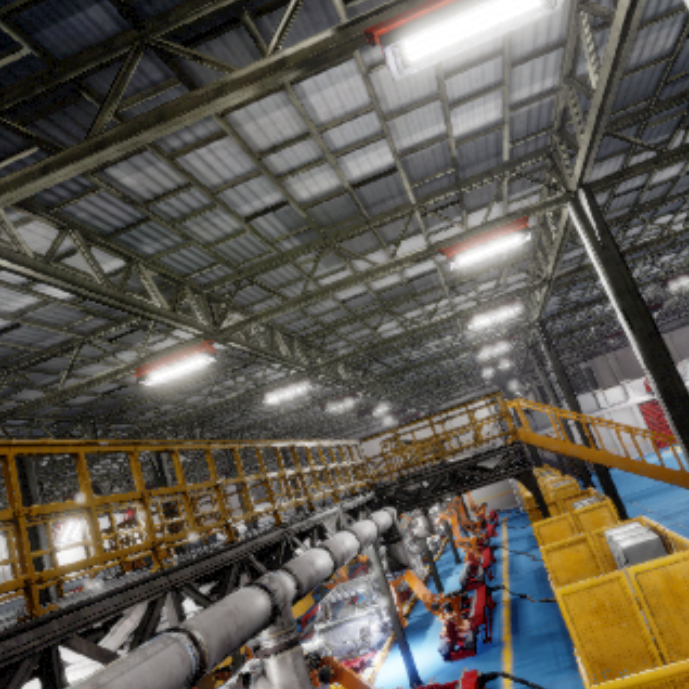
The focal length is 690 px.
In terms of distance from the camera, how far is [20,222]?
9.37 meters

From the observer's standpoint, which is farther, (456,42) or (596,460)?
(596,460)

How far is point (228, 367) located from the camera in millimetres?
22112

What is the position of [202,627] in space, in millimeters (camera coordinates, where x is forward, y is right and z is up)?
(6486, -1291, -2499)

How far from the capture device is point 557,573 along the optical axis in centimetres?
1378

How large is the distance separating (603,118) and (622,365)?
49.7m

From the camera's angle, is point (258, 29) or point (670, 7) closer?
point (258, 29)

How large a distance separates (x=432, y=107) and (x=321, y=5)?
3.39 metres

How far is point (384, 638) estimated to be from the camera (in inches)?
752

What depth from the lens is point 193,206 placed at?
10752 mm

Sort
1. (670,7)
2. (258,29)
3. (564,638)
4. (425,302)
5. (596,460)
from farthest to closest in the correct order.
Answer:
(425,302) > (596,460) > (564,638) > (670,7) > (258,29)

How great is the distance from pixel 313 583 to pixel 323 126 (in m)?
6.33

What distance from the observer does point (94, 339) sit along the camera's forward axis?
1485cm

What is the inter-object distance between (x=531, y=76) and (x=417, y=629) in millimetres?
16926

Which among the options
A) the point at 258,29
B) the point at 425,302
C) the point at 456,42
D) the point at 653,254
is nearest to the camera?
the point at 456,42

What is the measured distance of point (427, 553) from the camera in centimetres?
2413

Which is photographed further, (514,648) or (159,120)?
(514,648)

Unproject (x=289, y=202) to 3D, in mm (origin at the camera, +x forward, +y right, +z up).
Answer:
(11624, -955, 2477)

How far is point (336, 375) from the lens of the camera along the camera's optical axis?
2488 cm

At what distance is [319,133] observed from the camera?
9.65 meters

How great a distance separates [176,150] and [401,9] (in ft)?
13.5

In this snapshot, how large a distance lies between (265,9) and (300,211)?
5390 millimetres

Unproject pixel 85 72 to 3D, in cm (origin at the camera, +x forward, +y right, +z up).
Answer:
(670, -263, 278)
